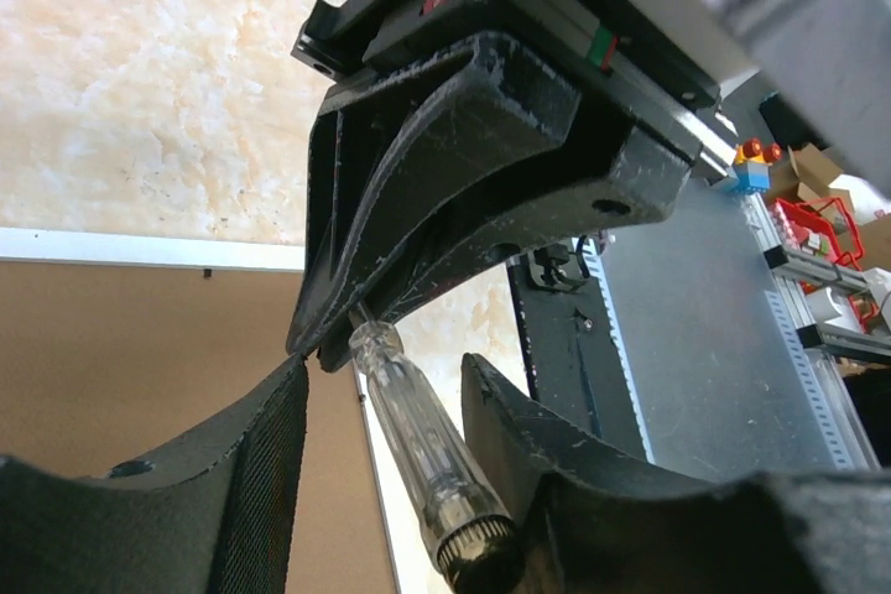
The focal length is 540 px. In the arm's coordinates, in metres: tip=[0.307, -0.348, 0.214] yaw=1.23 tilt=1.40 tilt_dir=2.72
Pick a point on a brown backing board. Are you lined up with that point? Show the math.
Brown backing board: pixel (55, 364)
Spot straight below the gripper: (235, 481)
Gap right in the image ≈ -0.103 m
Gap up in the image ≈ 0.044 m
Image right, in the arm's axes = (cos(yaw), sin(yaw)) = (cos(1.23), sin(1.23)) = (0.334, 0.942)
Image up, in the arm's axes = (-sin(yaw), cos(yaw)) = (-0.942, 0.334)
Move = gap right × image right + gap up × image up = -0.103 × (0.334, 0.942) + 0.044 × (-0.942, 0.334) = (-0.076, -0.082) m
Target = tip + move = (0.307, -0.348) + (-0.076, -0.082) = (0.231, -0.430) m
Length of the move = √((-0.076)² + (-0.082)²) = 0.112 m
Lined up (within 0.02 m)? 0.112 ≥ 0.02, so no
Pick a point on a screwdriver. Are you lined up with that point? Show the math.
Screwdriver: pixel (459, 507)
Spot straight below the gripper: (235, 481)
Gap right in the image ≈ -0.007 m (measured parallel to the ground, though from here the point appears right of the landing spot)
Gap up in the image ≈ -0.043 m
Image right, in the arm's axes = (cos(yaw), sin(yaw)) = (cos(1.23), sin(1.23)) = (0.334, 0.942)
Image up, in the arm's axes = (-sin(yaw), cos(yaw)) = (-0.942, 0.334)
Move = gap right × image right + gap up × image up = -0.007 × (0.334, 0.942) + (-0.043) × (-0.942, 0.334) = (0.038, -0.021) m
Target = tip + move = (0.307, -0.348) + (0.038, -0.021) = (0.345, -0.369) m
Length of the move = √(0.038² + (-0.021)²) = 0.043 m
Lined up (within 0.02 m)? 0.043 ≥ 0.02, so no
